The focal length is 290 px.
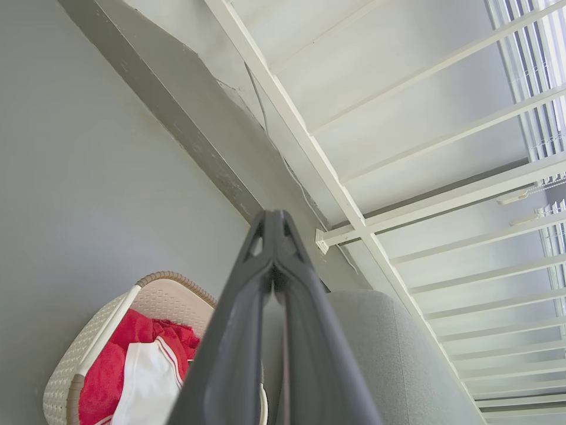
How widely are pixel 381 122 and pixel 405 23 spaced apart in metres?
0.285

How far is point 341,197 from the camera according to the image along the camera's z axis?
89.7 cm

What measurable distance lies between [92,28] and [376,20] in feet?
2.351

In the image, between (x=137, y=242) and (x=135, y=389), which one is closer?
(x=135, y=389)

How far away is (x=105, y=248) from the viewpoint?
0.470 metres

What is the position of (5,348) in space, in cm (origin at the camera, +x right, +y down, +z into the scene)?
(-34.3, 17.0, 32.3)

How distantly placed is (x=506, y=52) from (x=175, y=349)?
38.68 inches

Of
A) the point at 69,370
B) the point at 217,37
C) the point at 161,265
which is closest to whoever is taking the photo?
the point at 69,370

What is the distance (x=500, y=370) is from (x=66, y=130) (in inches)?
73.68

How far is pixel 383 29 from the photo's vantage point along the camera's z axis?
2.643 ft

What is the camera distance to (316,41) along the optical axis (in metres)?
0.648

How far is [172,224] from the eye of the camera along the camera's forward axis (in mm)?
611

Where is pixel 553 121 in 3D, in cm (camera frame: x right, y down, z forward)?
(73.1, -24.5, 78.9)

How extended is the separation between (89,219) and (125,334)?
0.660ft

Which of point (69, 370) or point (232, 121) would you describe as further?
point (232, 121)

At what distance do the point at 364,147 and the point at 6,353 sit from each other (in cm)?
103.3

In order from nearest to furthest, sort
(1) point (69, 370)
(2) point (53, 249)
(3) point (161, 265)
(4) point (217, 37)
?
(1) point (69, 370), (2) point (53, 249), (3) point (161, 265), (4) point (217, 37)

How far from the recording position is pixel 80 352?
12.05 inches

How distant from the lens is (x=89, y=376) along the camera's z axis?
13.41 inches

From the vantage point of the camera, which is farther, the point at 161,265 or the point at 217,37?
the point at 217,37

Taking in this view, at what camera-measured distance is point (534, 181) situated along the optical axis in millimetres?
804

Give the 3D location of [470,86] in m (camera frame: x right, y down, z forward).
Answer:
(0.549, -0.369, 0.855)

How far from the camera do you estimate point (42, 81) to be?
1.506ft
